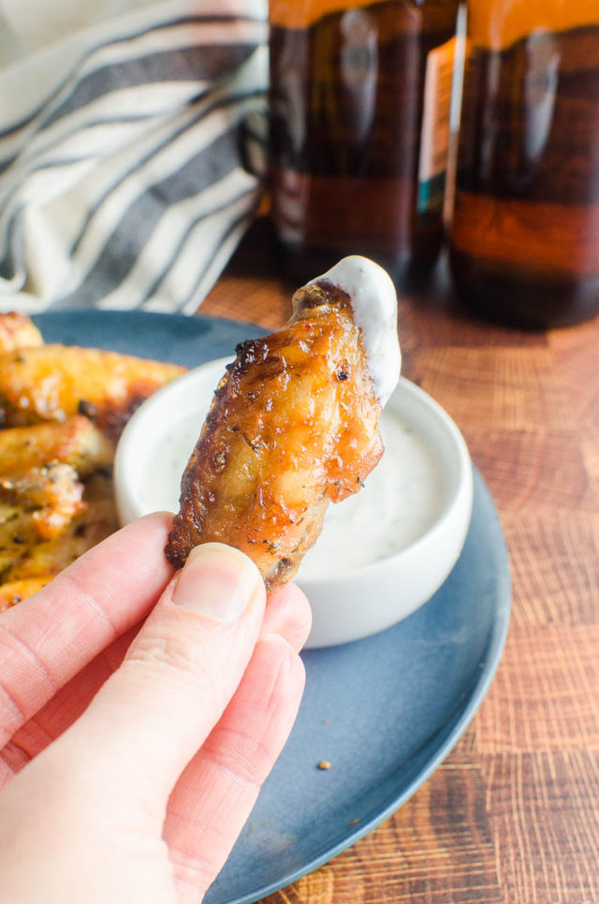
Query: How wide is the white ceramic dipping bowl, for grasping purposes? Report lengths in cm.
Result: 9.6
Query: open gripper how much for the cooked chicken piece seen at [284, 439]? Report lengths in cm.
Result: 3.6
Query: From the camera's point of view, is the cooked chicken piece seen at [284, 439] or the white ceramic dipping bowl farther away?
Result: white ceramic dipping bowl
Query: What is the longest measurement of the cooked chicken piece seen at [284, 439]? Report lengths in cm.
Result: 7.7
